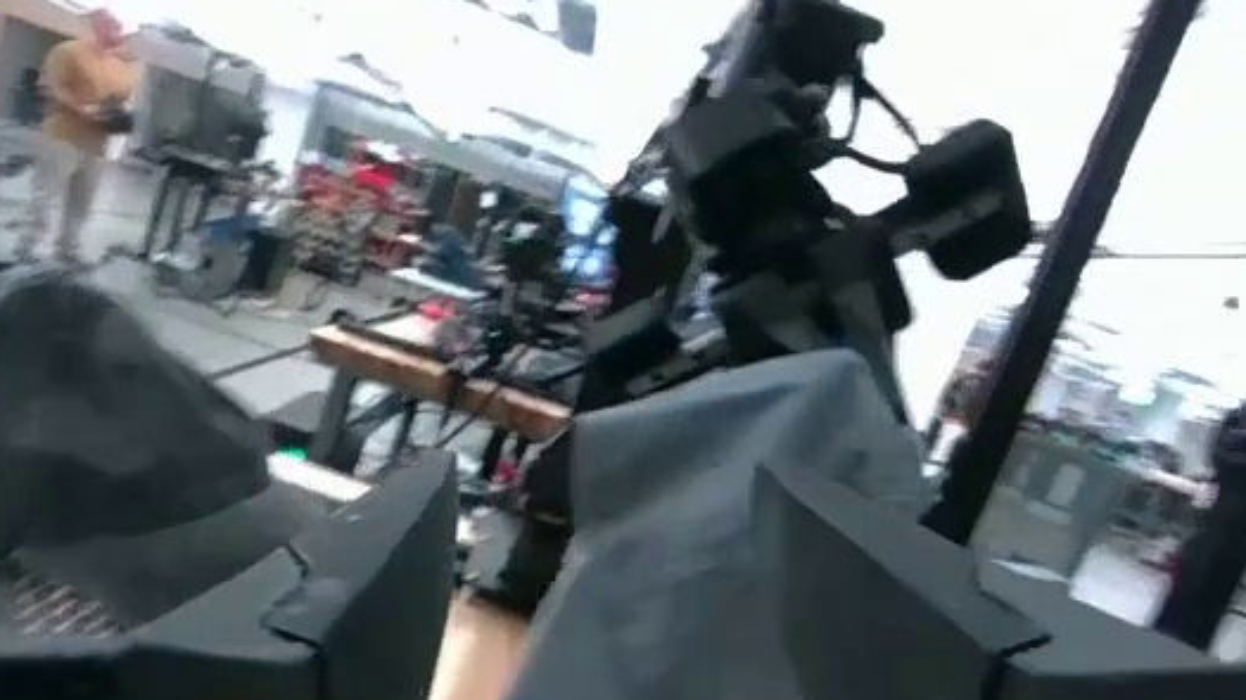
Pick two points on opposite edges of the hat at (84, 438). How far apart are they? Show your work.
True size ≈ 13.2 cm
Endpoints: (36, 574), (130, 313)
Size in the image = √((130 - 36)² + (574 - 313)²) = 277 px
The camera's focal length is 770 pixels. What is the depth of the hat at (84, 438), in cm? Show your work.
Depth = focal length × true size / size in the image = 770 × 13.2 / 277 = 36.7 cm
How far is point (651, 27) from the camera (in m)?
4.80
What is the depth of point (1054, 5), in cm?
302.9
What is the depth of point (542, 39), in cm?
483.2
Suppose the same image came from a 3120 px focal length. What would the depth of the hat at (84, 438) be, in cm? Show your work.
Depth = focal length × true size / size in the image = 3120 × 13.2 / 277 = 148.7 cm
